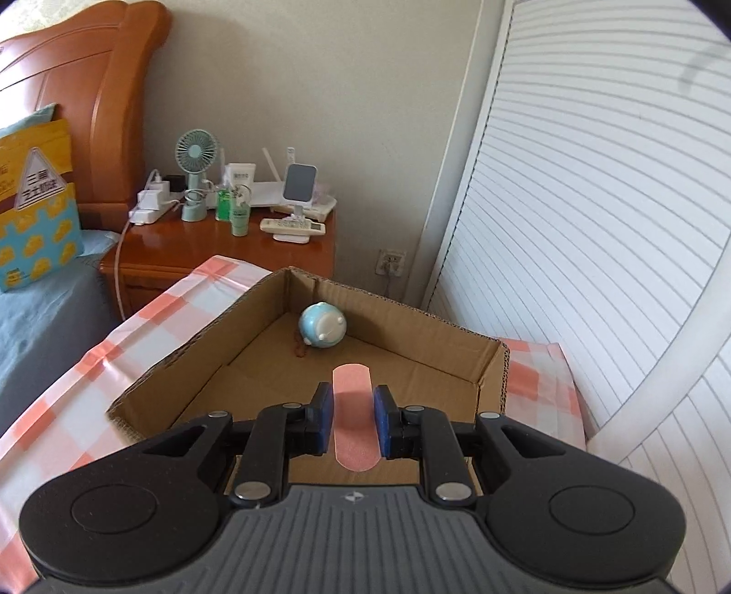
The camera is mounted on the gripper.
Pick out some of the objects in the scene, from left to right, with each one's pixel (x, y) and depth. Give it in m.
1. white power strip: [138, 216]; 0.641 m
2. wooden nightstand: [154, 257]; 0.566 m
3. green desk fan: [196, 151]; 0.622 m
4. green bottle: [224, 200]; 0.672 m
5. cardboard box: [246, 362]; 0.322 m
6. white phone stand: [298, 191]; 0.658 m
7. light blue ball: [321, 324]; 0.328 m
8. white wall socket: [395, 259]; 1.034 m

